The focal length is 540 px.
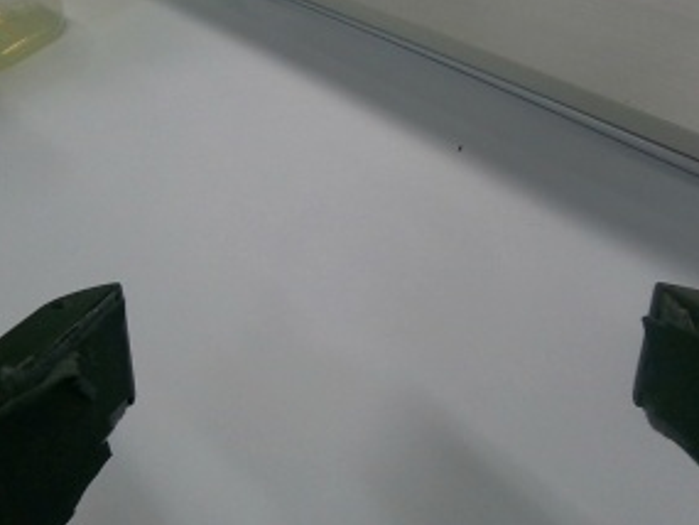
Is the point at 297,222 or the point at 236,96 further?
the point at 236,96

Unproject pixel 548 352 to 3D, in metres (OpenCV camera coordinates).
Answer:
(0.058, 0.026, 0.158)

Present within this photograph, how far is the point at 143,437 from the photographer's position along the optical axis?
0.507 ft

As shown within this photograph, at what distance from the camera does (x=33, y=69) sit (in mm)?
295

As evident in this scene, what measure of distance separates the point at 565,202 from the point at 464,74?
0.087 meters

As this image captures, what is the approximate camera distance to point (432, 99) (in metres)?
0.238

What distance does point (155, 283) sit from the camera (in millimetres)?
190

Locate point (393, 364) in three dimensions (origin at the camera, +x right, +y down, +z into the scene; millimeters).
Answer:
(13, 31, 161)

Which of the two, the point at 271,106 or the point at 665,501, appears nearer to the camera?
the point at 665,501

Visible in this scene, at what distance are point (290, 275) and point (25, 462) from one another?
4.97 inches

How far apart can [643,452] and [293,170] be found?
15.5 centimetres

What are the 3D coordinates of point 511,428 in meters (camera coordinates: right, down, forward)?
(0.044, 0.045, 0.146)

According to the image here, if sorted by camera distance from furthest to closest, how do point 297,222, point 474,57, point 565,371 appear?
point 474,57 > point 297,222 > point 565,371

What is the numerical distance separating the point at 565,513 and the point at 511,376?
0.038 meters

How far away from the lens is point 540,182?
200mm

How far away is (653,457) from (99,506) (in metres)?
0.148

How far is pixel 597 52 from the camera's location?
221mm

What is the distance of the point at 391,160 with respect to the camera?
21.7cm

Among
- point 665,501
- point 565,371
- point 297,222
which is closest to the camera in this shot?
point 665,501

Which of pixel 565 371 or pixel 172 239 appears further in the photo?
pixel 172 239

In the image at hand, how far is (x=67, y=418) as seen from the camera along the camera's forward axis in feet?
0.232

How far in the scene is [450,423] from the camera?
148 millimetres

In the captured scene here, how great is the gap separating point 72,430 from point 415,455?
0.096 meters
